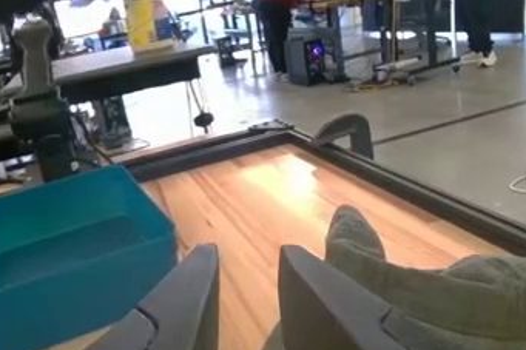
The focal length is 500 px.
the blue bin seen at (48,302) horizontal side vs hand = left
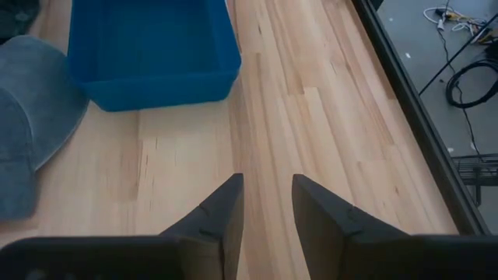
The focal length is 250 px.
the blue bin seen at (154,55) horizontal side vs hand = left
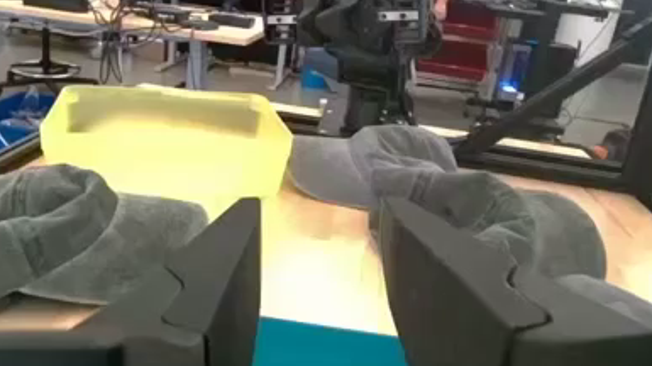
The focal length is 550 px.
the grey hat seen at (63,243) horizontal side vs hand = left
